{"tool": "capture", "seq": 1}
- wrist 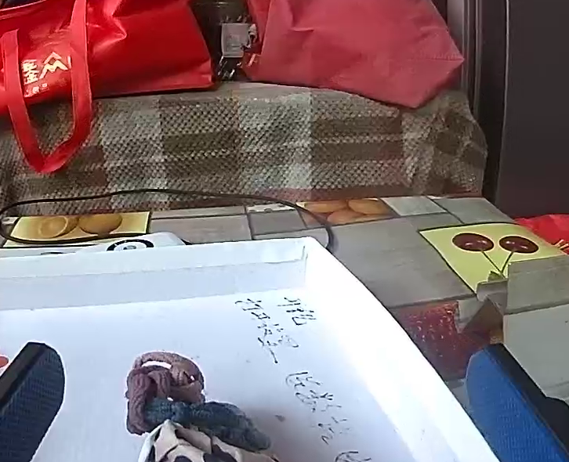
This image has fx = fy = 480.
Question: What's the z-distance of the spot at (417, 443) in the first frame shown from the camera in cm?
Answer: The spot at (417, 443) in the first frame shown sits 20.7 cm from the camera.

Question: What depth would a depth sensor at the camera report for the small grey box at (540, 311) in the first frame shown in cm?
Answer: Along the camera's viewing axis, the small grey box at (540, 311) in the first frame shown is 24.8 cm out.

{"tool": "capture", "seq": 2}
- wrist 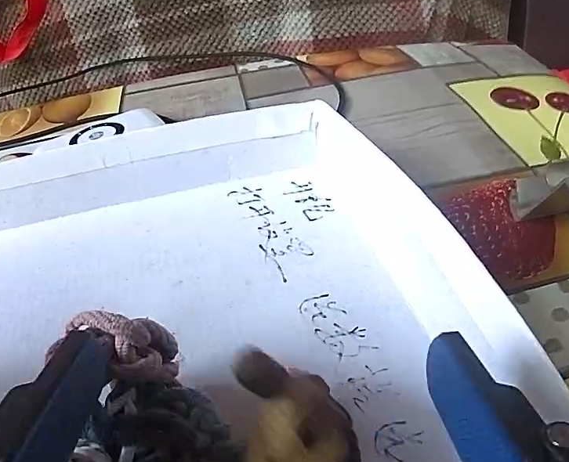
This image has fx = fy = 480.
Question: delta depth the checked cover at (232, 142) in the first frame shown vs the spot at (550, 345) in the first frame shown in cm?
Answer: Relative to the camera, the checked cover at (232, 142) in the first frame shown is deeper than the spot at (550, 345) in the first frame shown by 37.4 cm.

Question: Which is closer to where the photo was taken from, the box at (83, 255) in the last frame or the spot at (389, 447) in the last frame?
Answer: Comparing how far the box at (83, 255) in the last frame and the spot at (389, 447) in the last frame are from the camera, the nearer is the spot at (389, 447) in the last frame.

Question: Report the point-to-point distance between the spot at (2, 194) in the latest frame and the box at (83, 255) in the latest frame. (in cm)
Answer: The direct distance between the spot at (2, 194) in the latest frame and the box at (83, 255) in the latest frame works out to 6.5 cm.

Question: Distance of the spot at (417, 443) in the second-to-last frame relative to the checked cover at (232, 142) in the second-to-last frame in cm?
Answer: The checked cover at (232, 142) in the second-to-last frame and the spot at (417, 443) in the second-to-last frame are 48.5 cm apart.

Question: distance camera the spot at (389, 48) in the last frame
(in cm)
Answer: The camera is separated from the spot at (389, 48) in the last frame by 43.3 cm.

